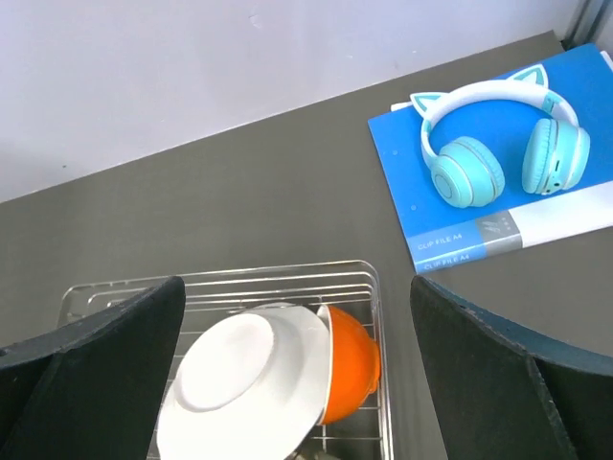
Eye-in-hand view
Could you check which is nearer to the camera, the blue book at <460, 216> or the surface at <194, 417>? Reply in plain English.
In the depth comparison of the blue book at <460, 216> and the surface at <194, 417>, the closer one is the surface at <194, 417>.
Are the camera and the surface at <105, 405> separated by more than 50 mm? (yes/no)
Yes.
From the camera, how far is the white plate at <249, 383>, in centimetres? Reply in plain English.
From where the picture was taken, the white plate at <249, 383> is about 34 cm away.
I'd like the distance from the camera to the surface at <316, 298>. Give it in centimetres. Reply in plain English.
From the viewpoint of this photo, the surface at <316, 298> is 49 cm away.
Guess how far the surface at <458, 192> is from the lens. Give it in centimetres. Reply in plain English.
From the viewpoint of this photo, the surface at <458, 192> is 42 cm away.
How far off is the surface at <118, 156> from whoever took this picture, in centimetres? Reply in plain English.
Along the camera's viewing axis, the surface at <118, 156> is 67 cm out.
